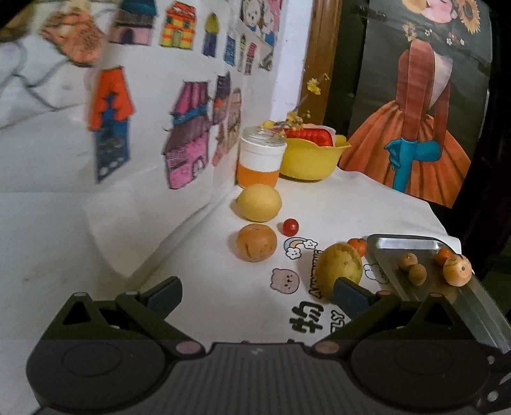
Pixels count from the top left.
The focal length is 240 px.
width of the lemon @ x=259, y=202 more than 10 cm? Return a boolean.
false
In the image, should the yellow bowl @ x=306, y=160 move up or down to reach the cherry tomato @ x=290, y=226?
down
